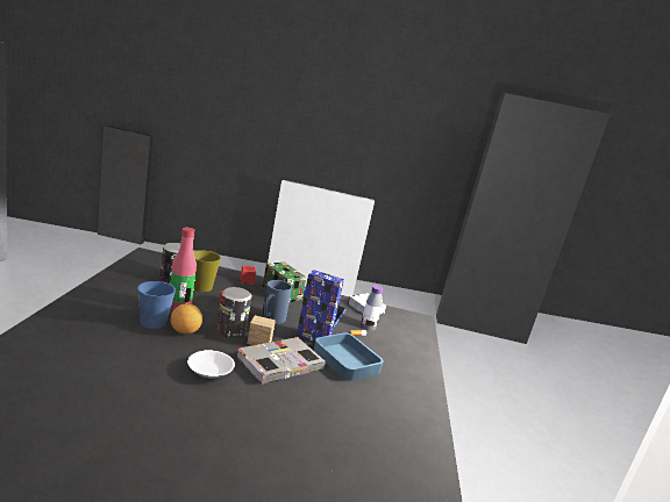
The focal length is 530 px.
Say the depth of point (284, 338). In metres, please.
The camera is 1.4m from point (284, 338).

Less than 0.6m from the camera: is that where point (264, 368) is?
no

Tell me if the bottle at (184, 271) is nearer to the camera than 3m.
yes

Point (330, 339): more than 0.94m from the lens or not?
yes

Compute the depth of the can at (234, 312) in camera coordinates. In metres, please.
Its depth is about 1.3m.

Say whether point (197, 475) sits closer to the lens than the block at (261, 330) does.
yes

